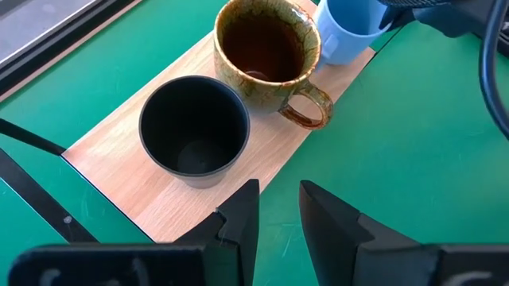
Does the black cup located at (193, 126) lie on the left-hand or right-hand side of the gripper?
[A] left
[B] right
A
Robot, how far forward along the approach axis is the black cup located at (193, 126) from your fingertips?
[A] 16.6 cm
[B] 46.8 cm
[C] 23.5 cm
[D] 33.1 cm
A
